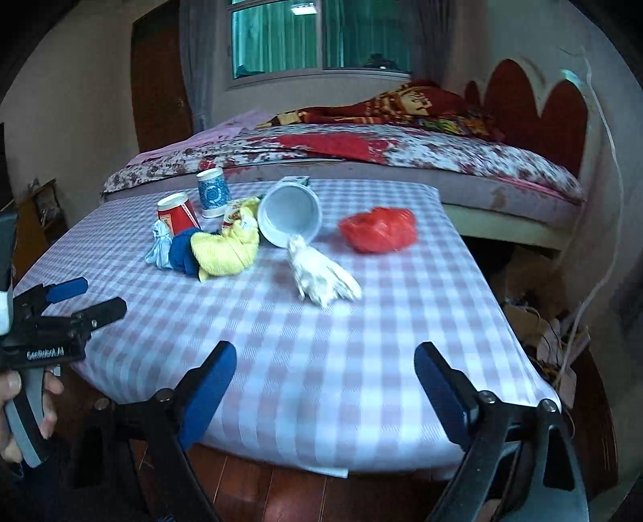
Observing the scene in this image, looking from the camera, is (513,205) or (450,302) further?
(513,205)

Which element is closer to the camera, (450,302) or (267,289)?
(450,302)

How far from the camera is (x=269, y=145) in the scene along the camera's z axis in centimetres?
60.5

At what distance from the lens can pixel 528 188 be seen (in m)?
0.528

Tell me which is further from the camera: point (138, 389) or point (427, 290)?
point (427, 290)

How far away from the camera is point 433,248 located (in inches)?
11.96

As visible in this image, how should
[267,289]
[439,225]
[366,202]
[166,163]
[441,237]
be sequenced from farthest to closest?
[166,163]
[366,202]
[439,225]
[441,237]
[267,289]

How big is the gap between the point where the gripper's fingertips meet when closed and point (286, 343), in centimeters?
8.3

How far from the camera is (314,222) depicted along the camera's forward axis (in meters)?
0.316

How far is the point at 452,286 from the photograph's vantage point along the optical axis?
24.3cm

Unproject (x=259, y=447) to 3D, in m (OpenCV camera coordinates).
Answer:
(-0.051, 0.133, 0.155)

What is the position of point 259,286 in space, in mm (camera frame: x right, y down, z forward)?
(-71, 10, 266)

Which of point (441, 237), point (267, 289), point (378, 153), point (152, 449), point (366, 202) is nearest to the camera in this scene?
point (152, 449)

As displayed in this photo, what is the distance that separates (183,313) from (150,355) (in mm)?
62

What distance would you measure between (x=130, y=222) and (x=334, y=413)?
2.044ft

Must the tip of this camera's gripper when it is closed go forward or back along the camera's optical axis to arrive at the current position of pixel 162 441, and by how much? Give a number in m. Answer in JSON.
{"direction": "back", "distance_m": 0.082}

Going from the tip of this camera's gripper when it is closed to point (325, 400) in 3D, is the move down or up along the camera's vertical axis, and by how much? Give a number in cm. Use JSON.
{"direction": "down", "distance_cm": 5.1}

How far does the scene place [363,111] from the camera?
1.285 meters

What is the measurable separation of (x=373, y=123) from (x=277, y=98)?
3.224 ft

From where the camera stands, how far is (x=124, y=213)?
1.702 feet

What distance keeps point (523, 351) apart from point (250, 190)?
1.901ft

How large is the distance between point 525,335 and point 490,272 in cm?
35.6

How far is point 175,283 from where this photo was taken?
0.909 feet

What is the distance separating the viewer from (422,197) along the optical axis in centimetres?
44.6

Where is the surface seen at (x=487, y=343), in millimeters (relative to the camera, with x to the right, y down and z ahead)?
(147, 59, 181)

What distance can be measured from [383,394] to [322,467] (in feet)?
0.274

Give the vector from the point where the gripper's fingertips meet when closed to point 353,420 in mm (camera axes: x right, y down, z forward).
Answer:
(19, 62, 19)
